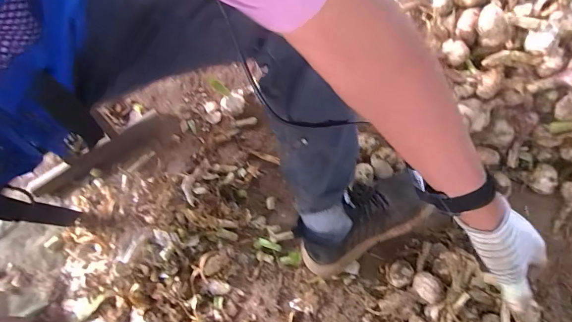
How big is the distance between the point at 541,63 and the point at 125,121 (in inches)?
30.10

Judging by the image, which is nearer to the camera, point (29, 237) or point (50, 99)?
point (50, 99)

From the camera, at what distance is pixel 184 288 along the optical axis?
0.591m

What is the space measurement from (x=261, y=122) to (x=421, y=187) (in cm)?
38.2

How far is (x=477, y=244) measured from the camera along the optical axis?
0.362 meters

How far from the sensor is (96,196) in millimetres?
637

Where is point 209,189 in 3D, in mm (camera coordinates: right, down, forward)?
(-145, 54, 632)

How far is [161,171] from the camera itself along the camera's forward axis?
66.6cm

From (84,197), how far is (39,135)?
0.929 feet

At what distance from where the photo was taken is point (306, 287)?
60.5 centimetres

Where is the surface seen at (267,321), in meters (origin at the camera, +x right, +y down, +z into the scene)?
(-0.034, 0.289, 0.599)

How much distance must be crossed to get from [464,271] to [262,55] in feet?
1.510

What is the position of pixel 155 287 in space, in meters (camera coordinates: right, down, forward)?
(-0.229, 0.221, 0.581)

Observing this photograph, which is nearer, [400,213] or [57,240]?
[400,213]

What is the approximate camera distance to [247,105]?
701 mm

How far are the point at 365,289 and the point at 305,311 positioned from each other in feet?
0.381

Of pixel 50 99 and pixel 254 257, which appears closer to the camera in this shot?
pixel 50 99

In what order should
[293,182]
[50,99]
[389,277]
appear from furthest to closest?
[389,277]
[293,182]
[50,99]

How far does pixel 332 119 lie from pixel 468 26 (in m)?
0.339

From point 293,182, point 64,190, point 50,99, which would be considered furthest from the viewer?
point 64,190

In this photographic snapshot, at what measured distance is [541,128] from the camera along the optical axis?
22.73 inches

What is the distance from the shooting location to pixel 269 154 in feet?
2.205

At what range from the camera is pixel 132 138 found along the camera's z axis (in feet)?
2.293
